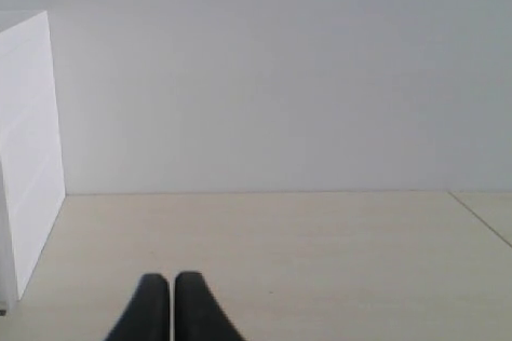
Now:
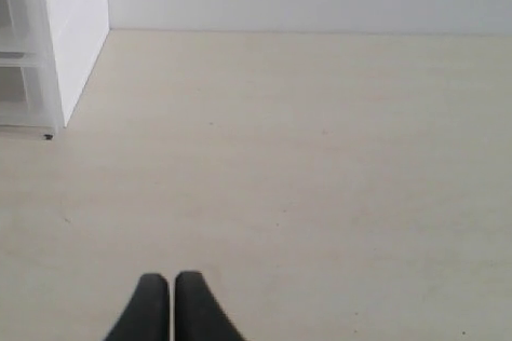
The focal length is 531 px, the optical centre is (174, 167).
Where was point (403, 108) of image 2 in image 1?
[341, 262]
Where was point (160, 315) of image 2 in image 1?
on the gripper
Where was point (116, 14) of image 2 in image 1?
[70, 181]
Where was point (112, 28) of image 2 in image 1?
[69, 194]
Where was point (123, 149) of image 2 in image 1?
[78, 320]
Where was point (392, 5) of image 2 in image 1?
[321, 165]
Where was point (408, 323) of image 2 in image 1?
out of view
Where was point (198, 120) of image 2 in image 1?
hidden
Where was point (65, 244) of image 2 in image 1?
out of view
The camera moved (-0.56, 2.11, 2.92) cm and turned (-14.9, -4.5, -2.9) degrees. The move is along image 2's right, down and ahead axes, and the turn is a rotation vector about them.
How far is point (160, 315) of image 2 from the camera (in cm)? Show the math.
In image 1: it moves with the camera, so can't triangulate
Depth by eye ≈ 9.5 cm
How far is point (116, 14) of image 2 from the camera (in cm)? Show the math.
In image 1: (70, 181)
Lens distortion: small
With the camera's turn undone = (70, 181) rotated by (14.9, 4.5, 2.9) degrees = (114, 37)
Shift in y = 37 − 14 = 23 px
Pixels from centre = 37 − 167 = -130 px
Depth = (focal length × move down − pixels from centre × move ahead) ÷ shift = (531 × 2.11 − (-130) × 2.92) ÷ 23 = (1120.41 − (-379.6)) ÷ 23 = 1500.01 ÷ 23 = 65.2 cm
